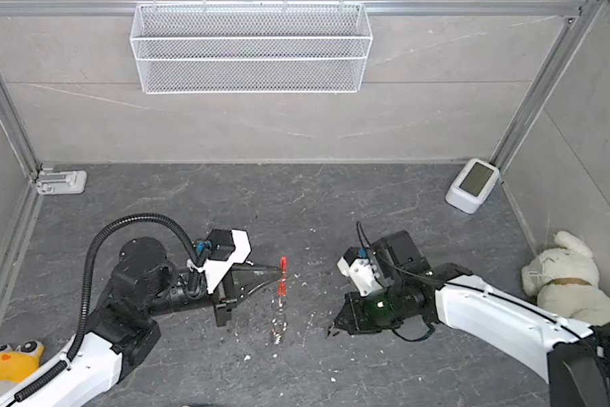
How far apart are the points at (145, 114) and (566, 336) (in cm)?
94.2
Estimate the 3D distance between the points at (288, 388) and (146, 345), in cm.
36.7
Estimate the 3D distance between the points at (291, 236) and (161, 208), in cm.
31.1
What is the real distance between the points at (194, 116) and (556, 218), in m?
0.85
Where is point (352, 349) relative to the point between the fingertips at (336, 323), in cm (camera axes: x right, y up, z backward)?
3.4, -5.6, -2.8
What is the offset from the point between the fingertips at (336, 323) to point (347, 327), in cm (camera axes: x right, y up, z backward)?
0.0, 1.5, 9.2
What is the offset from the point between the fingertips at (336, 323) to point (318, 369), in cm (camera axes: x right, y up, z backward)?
-3.2, -8.7, -0.7
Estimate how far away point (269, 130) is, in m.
1.20
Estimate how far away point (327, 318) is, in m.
0.97
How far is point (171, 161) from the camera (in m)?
1.26
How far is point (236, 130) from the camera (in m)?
1.20
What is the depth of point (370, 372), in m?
0.90
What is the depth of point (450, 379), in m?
0.89
